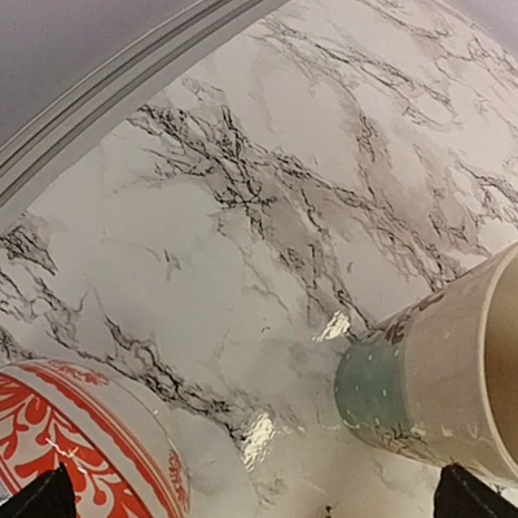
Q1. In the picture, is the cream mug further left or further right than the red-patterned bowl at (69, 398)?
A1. right

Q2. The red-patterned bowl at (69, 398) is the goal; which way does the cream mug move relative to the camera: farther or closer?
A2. closer

